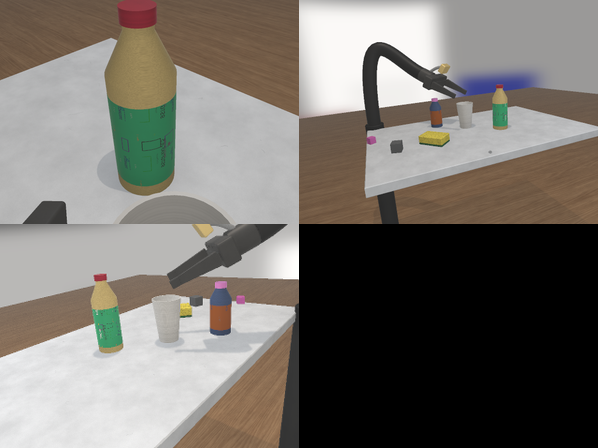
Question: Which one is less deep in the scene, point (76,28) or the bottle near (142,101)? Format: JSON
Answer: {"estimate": "bottle near (142,101)"}

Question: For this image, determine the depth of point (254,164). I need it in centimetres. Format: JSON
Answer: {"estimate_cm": 34.6}

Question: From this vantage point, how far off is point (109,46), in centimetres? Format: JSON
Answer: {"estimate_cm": 61.6}

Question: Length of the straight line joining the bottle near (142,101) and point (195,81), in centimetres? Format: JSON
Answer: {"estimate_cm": 26.9}

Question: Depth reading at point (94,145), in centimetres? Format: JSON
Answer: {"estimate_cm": 38.3}

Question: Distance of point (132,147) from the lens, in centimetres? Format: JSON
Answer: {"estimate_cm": 27.8}

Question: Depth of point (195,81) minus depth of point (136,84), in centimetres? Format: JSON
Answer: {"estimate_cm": 26.0}

